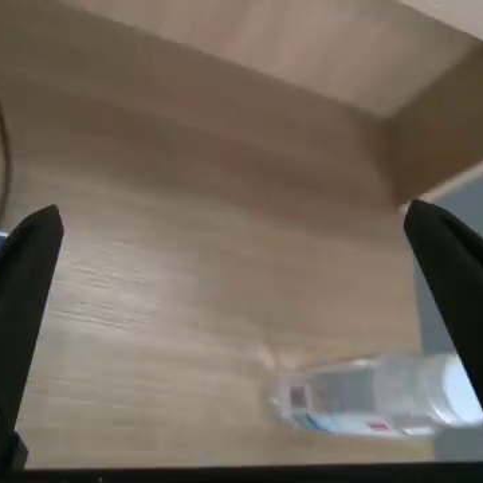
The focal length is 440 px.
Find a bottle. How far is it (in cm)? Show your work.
Position in the image: (384, 396)
Edges: (374, 357), (380, 436)
Apparent span = √((380 - 374)² + (436 - 357)²) = 79 px
Physical span ≈ 5.3 cm
Distance from the camera = focal length · physical span / apparent span = 440 · 5.3 / 79 = 29.5 cm
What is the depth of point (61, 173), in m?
0.421
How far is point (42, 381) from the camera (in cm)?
35.4
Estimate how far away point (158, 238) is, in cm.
43.4
